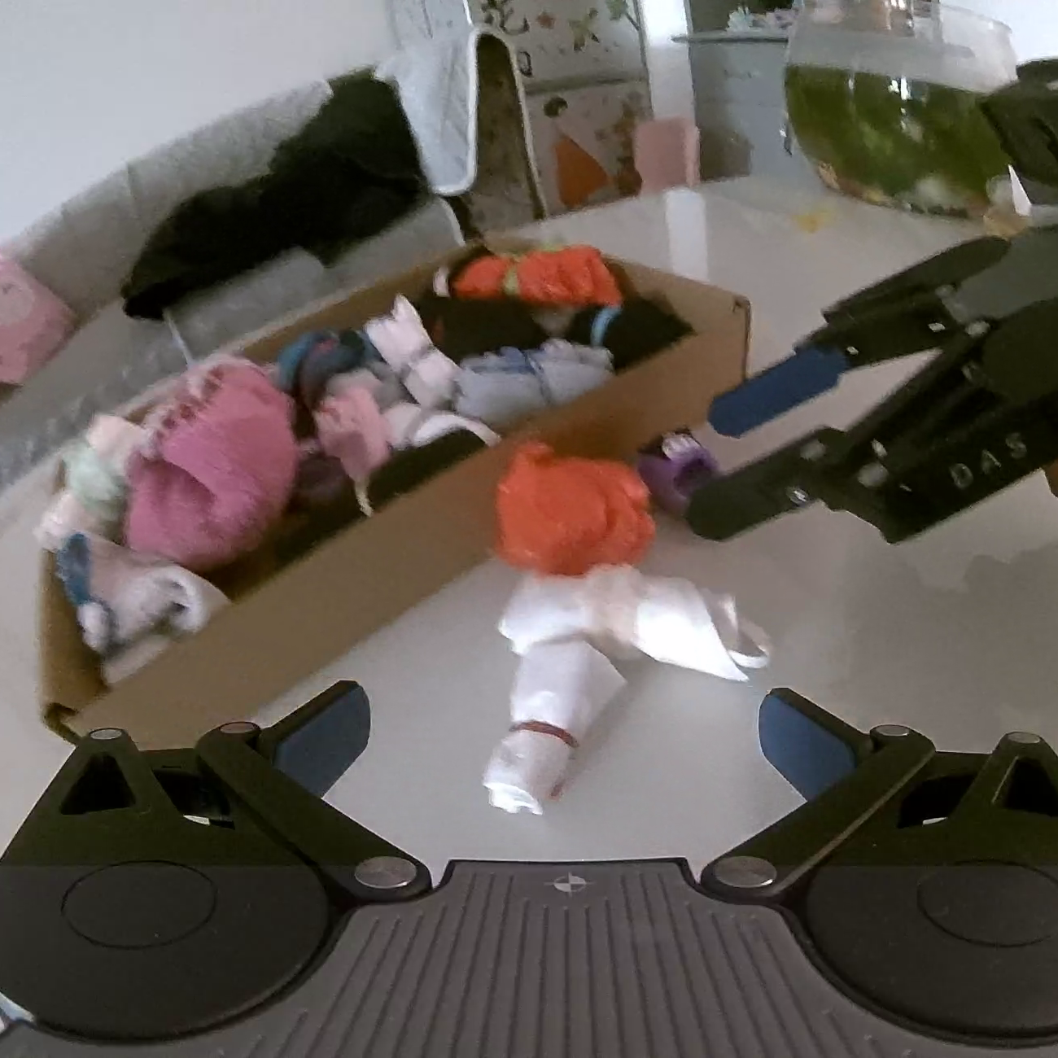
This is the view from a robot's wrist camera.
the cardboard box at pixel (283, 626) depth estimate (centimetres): 18
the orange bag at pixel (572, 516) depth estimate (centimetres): 19
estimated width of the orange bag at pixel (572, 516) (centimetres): 5
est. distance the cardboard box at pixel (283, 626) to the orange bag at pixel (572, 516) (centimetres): 10
